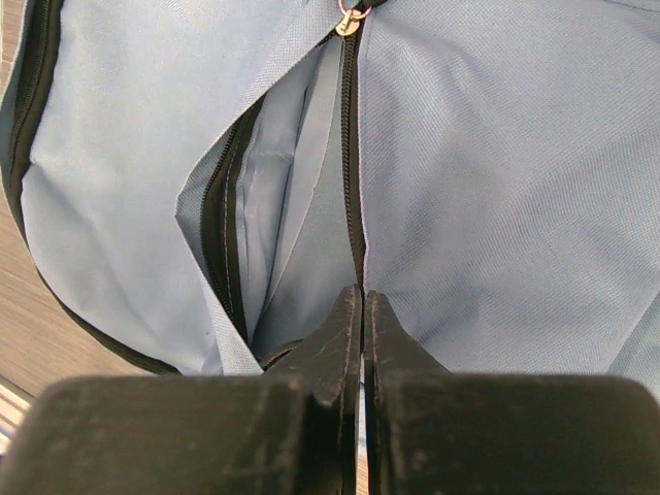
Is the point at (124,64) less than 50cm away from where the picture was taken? Yes
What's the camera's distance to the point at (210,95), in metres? Around 0.235m
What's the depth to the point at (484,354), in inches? Around 8.1in
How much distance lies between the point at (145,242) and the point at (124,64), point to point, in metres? Around 0.102m
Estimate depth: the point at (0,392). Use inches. Around 22.8in
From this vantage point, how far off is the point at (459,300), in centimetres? Around 20.6cm
